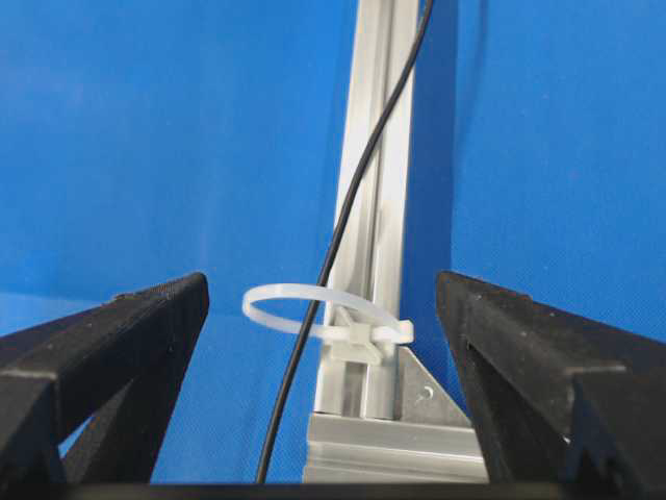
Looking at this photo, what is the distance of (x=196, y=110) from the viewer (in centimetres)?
34.2

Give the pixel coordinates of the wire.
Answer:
[342,208]

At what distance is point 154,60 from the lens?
0.356 metres

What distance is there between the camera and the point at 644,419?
74 mm

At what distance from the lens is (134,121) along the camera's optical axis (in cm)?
34.2

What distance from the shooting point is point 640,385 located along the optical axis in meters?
0.080

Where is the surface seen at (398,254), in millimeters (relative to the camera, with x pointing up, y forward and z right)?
(2, 277, 28)

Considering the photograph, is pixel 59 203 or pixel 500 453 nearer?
pixel 500 453

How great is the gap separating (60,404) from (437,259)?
0.239m

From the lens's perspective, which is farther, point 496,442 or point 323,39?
point 323,39

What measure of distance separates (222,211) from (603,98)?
0.641 feet

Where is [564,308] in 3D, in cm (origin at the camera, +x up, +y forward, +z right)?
(-2.1, 29.4, 10.2)

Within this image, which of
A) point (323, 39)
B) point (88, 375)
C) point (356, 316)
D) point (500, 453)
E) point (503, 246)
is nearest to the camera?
point (88, 375)

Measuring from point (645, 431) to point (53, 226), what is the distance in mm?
299

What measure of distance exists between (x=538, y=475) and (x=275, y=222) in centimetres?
21.7

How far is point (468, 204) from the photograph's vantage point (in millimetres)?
316

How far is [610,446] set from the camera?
7.2cm

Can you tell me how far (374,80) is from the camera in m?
0.309
